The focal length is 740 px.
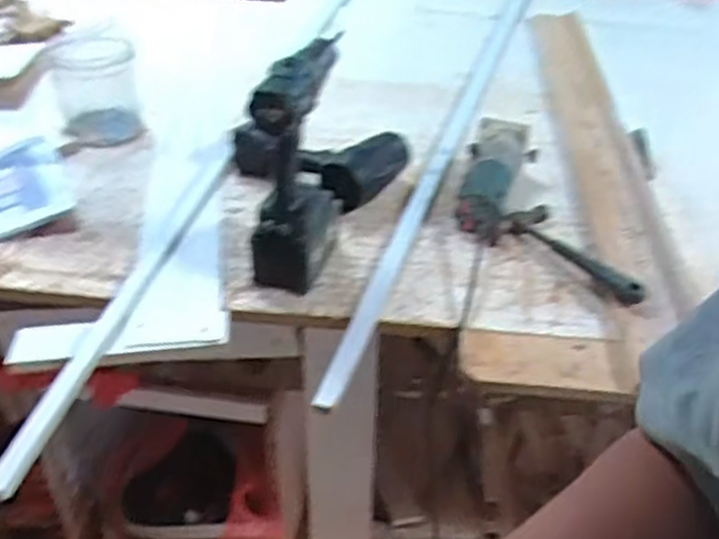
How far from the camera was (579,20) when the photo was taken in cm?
192.0

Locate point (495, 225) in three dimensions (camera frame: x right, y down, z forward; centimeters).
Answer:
(20.0, -6.4, 108.8)

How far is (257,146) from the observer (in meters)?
1.187

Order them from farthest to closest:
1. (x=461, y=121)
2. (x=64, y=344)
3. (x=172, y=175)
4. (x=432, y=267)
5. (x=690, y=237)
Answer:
(x=461, y=121)
(x=172, y=175)
(x=690, y=237)
(x=432, y=267)
(x=64, y=344)

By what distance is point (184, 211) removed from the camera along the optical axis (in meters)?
1.182

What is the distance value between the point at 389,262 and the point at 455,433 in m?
0.695

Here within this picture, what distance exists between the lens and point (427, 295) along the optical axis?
0.974 metres

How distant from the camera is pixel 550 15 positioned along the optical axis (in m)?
1.832

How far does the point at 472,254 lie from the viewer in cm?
105.4

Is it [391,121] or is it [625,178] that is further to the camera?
[391,121]

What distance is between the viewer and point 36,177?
45.31 inches

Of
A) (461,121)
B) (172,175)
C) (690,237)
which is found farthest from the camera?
(461,121)

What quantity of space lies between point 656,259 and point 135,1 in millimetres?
1501

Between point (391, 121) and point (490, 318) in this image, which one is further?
point (391, 121)

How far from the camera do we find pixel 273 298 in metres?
0.964

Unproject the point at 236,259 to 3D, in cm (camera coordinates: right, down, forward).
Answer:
(-17.1, -1.4, 103.2)

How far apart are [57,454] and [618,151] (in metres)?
1.169

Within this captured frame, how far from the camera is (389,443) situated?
1530 millimetres

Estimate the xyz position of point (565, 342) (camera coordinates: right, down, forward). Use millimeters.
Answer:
(254, 90, 912)

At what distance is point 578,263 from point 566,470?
0.831 meters

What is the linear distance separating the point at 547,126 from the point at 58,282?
2.799 feet

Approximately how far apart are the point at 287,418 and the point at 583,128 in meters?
0.760

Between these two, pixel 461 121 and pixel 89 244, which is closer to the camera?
pixel 89 244
